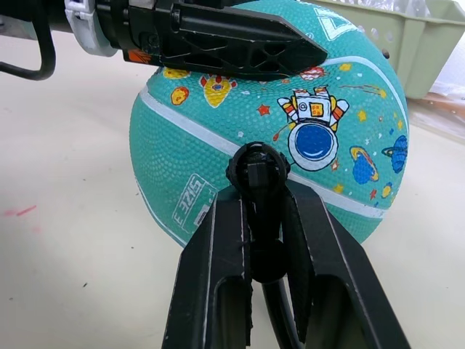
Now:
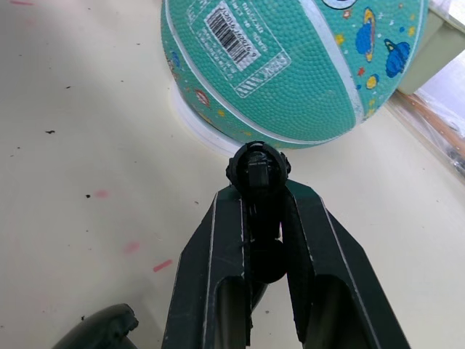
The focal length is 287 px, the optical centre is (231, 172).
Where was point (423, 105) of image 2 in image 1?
[444, 101]
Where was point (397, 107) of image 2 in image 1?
[417, 116]
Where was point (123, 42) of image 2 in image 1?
[126, 205]
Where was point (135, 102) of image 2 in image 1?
[155, 272]
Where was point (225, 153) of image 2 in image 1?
hidden
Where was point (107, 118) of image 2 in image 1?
[134, 309]
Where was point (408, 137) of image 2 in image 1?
[444, 145]
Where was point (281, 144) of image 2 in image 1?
hidden
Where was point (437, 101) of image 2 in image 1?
[457, 86]
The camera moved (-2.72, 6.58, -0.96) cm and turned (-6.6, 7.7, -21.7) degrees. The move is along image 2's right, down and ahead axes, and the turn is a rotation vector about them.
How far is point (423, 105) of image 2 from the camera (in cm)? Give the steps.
Same point in image 1: (444, 101)
Lens distortion: small
Corrected for the turn = (444, 101) rotated by (6.6, -7.7, 21.7) degrees = (409, 146)
Parallax in y = 146 - 105 = 41 px
Pixels from centre = 146 - 172 = -26 px
Depth = (focal length × move down - pixels from centre × move ahead) / parallax = (287 × 6.58 - (-26) × (-0.96)) / 41 = (1888.46 - 24.96) / 41 = 1863.5 / 41 = 45.5 cm
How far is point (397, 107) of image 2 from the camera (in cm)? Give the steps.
Same point in image 1: (417, 116)
Lens distortion: small
Corrected for the turn = (417, 116) rotated by (6.6, -7.7, 21.7) degrees = (382, 150)
Parallax in y = 150 - 107 = 43 px
Pixels from centre = 150 - 172 = -22 px
Depth = (focal length × move down - pixels from centre × move ahead) / parallax = (287 × 6.58 - (-22) × (-0.96)) / 43 = (1888.46 - 21.12) / 43 = 1867.34 / 43 = 43.4 cm
